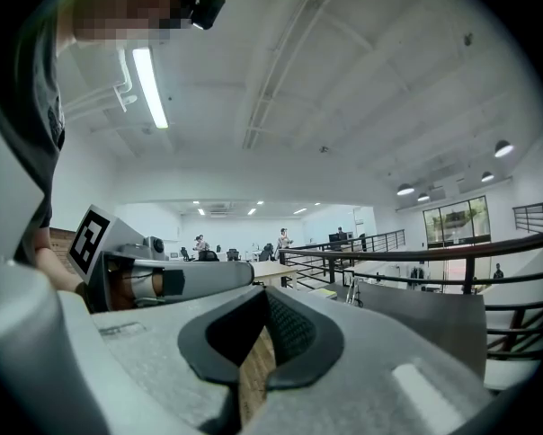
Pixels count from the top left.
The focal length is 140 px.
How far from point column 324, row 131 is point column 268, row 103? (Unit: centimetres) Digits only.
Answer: 173.3
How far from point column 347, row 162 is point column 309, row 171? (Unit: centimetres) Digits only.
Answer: 180.0
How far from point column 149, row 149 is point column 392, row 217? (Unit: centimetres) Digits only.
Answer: 967.6
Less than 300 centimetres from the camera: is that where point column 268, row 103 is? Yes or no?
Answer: yes
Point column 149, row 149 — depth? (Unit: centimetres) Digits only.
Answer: 222.7
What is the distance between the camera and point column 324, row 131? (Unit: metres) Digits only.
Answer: 2.899
